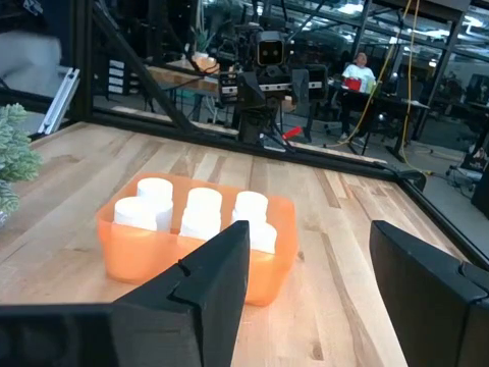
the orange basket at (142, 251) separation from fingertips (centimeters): 23.4
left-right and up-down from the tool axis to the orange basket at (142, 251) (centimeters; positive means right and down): -13.8, 10.4
